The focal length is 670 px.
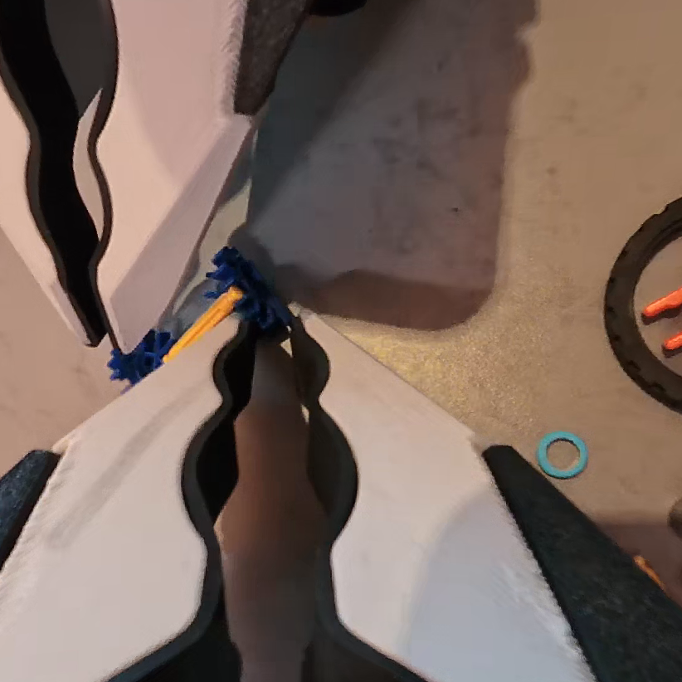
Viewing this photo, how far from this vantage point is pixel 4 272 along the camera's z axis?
17.1 cm

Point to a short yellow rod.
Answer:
(201,326)

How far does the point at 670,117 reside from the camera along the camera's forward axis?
149 mm

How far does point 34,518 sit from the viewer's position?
0.079 m

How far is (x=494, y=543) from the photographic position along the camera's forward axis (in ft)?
0.264

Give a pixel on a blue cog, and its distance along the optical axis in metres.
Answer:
[249, 287], 0.150 metres

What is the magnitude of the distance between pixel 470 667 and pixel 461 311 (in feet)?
0.303

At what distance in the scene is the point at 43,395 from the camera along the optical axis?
6.39 inches

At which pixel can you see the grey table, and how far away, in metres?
(606, 114), 0.151 metres

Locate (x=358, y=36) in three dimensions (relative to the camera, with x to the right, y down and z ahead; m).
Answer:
(0.003, -0.070, 0.165)

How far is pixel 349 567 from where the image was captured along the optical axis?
0.248 feet

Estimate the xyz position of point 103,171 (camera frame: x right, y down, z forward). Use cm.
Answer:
(-4.1, -2.8, 11.2)

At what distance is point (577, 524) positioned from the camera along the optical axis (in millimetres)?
85

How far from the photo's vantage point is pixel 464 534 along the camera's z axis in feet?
0.267

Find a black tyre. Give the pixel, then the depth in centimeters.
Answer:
(632,356), 13.4 centimeters
